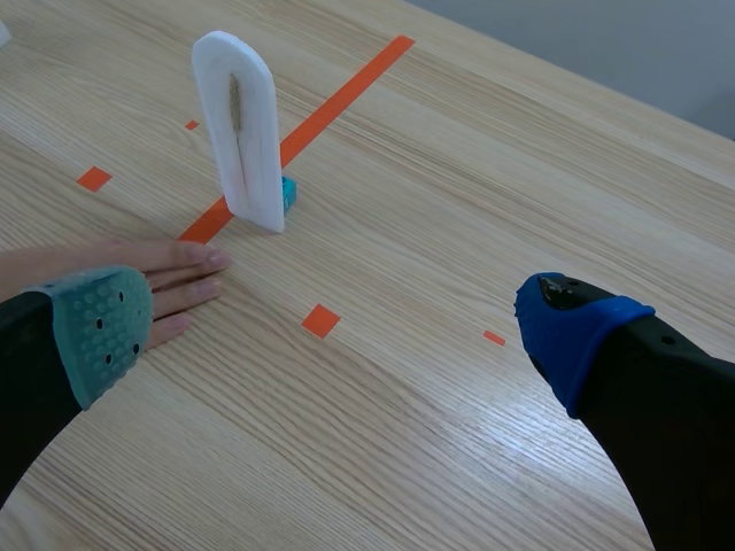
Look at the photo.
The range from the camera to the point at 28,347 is 3 inches.
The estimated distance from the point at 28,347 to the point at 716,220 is 19 inches.
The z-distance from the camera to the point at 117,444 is 10 inches.
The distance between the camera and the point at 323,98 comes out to 17 inches.
